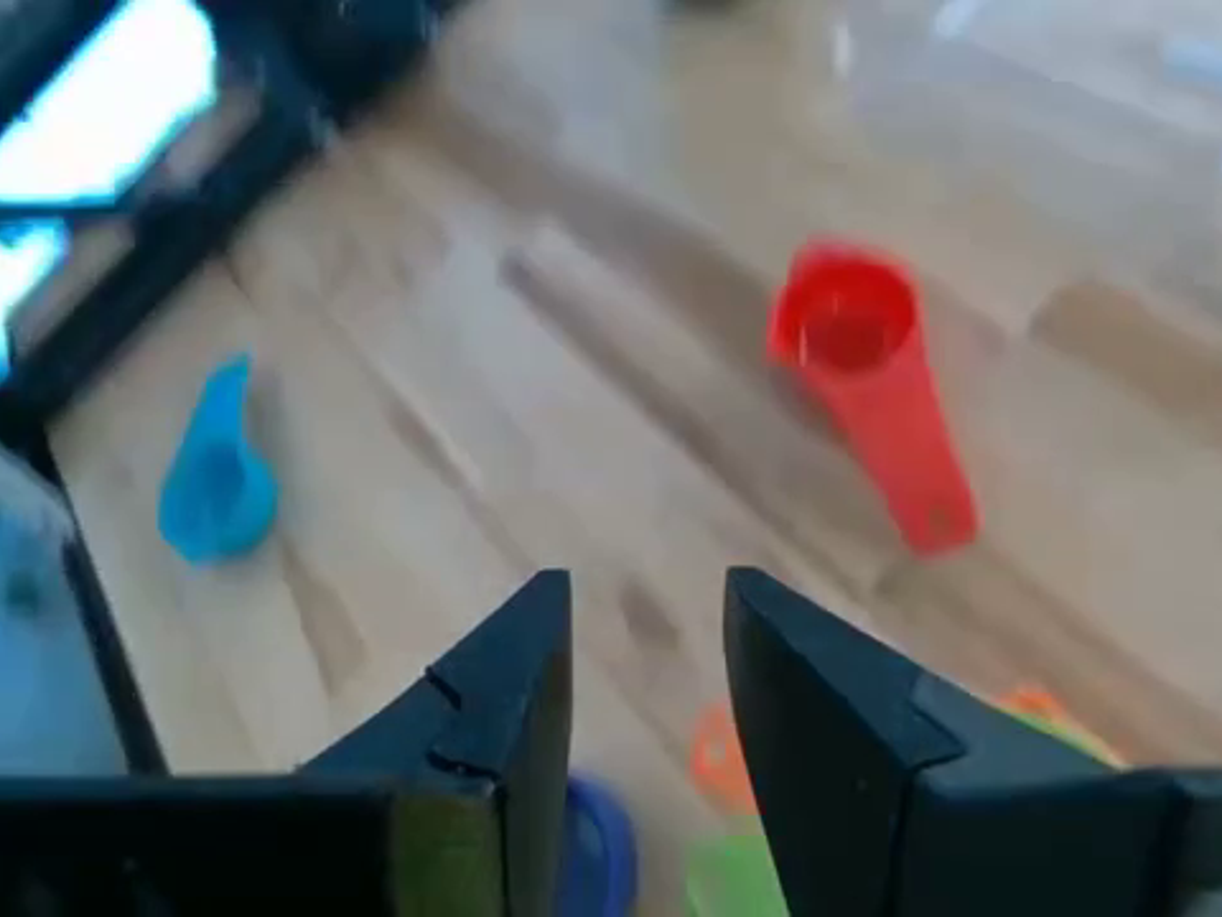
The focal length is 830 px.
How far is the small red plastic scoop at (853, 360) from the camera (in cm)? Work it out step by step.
True span: about 13.1 cm
Opposite edges: (820, 243), (904, 539)
Apparent span = sqrt((904 - 820)^2 + (539 - 243)^2) = 308 px
Distance from the camera = focal length * true span / apparent span = 830 * 13.1 / 308 = 35.3 cm
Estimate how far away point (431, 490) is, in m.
0.443
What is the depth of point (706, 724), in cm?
33.7
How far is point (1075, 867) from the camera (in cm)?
4.3
